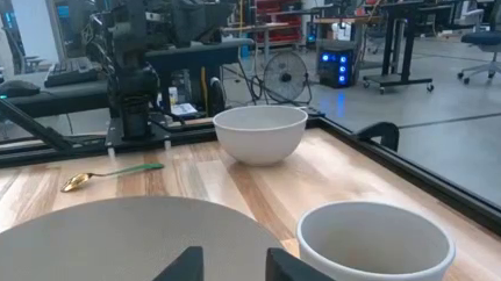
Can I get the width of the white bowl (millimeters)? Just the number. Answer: 135
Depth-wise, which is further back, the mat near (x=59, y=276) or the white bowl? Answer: white bowl
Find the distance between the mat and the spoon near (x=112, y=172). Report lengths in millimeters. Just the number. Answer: 282
